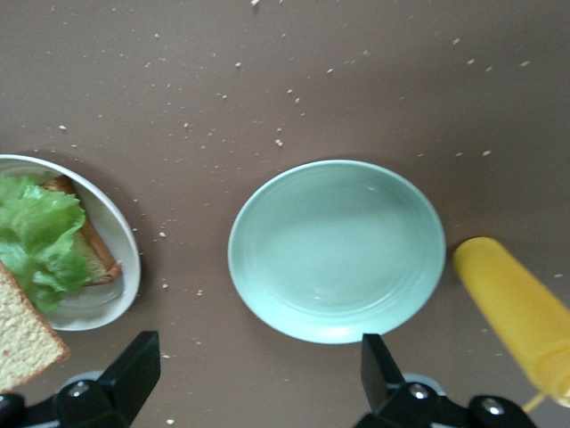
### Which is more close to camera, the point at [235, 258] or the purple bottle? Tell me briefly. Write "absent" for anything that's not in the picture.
absent

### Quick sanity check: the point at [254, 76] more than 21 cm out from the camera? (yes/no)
yes

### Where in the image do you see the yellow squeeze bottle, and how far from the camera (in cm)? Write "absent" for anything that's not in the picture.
[517, 312], 24.7 cm

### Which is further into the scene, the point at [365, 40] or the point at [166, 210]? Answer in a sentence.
Of the two, the point at [365, 40] and the point at [166, 210], the farther is the point at [166, 210].

